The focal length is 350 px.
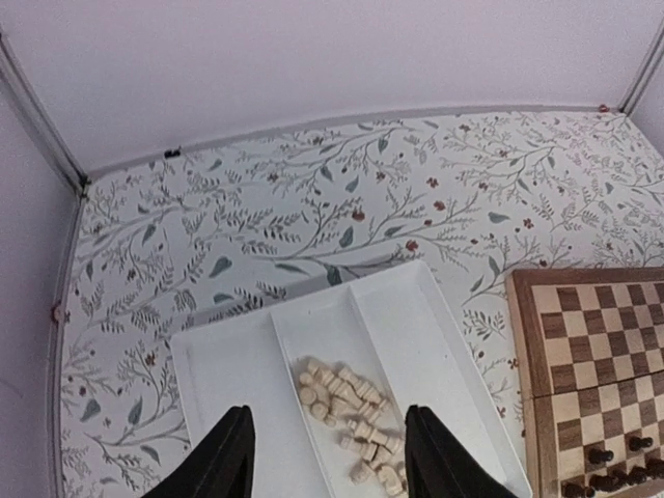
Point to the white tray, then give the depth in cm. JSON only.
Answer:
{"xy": [436, 342], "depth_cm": 33.7}

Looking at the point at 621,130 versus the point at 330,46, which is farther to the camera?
the point at 621,130

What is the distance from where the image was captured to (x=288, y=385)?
12.47 inches

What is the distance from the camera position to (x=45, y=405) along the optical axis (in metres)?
0.306

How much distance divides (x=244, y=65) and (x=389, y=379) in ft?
1.400

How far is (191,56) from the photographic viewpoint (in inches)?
15.70

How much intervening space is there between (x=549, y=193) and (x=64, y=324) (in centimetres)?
68.0

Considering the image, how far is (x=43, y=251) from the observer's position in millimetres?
398

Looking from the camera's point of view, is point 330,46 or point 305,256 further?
point 330,46

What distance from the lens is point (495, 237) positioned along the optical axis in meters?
0.408

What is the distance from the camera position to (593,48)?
480 millimetres

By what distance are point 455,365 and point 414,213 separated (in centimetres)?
19.1

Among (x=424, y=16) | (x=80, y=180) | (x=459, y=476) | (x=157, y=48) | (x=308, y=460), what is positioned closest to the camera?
(x=459, y=476)

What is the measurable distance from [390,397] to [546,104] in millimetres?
630

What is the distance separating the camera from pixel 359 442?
280 mm

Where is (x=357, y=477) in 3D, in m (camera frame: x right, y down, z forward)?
(0.025, 0.202, 0.261)

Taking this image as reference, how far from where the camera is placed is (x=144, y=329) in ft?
1.141

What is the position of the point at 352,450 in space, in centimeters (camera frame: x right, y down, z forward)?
(2.1, 18.3, 27.7)
